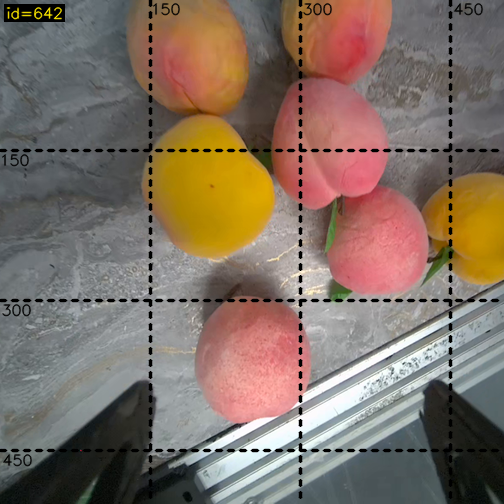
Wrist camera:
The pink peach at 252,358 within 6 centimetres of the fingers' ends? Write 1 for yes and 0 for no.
0
